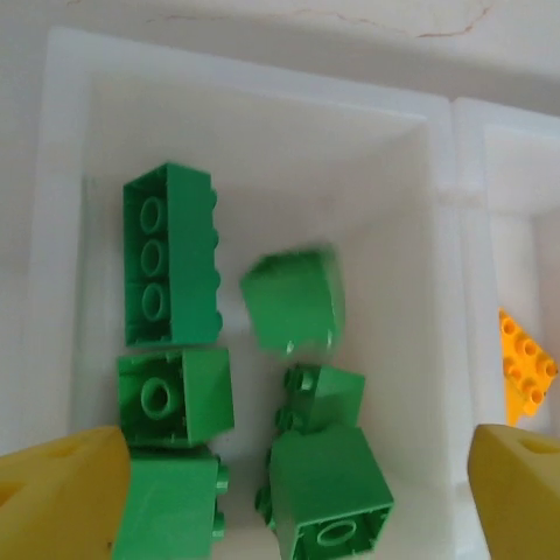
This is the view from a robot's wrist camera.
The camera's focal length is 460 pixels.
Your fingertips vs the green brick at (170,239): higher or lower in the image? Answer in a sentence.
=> In the image, the fingertips appear lower than the green brick at (170,239).
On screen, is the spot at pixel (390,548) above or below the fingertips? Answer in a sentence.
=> The spot at pixel (390,548) appears below the fingertips in the image.
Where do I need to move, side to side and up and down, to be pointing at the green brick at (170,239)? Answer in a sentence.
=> You'd go 4.2 cm to the left and 1.7 cm up.
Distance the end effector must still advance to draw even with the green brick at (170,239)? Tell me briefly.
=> Around 7.7 cm to go.
